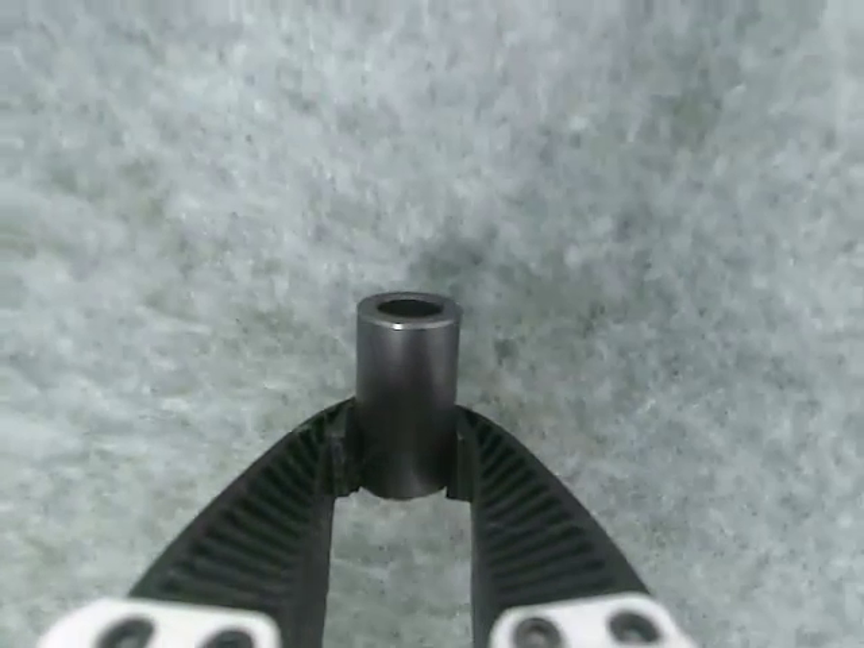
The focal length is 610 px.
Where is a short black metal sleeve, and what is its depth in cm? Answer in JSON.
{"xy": [408, 380], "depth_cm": 11.1}
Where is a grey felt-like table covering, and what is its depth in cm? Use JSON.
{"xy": [648, 162], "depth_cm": 13.4}
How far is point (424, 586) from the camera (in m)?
0.140
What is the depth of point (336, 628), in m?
0.139
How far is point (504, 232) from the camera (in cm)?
13.3
